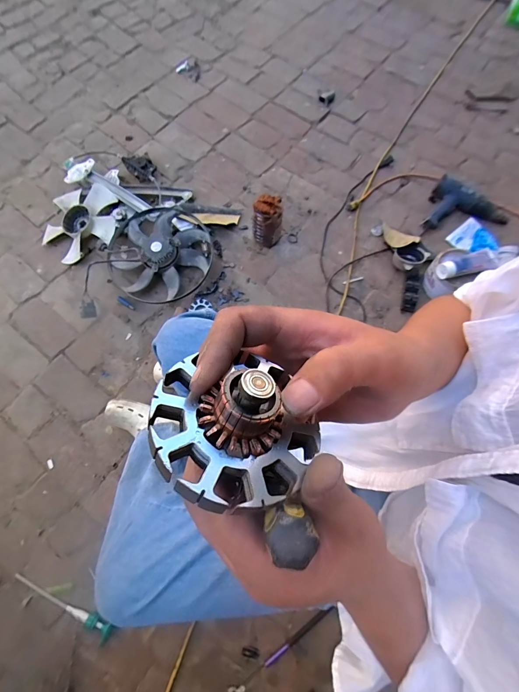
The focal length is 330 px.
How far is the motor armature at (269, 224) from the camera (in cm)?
106.8
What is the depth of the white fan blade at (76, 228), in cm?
114.5
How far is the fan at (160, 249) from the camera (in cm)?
107.7
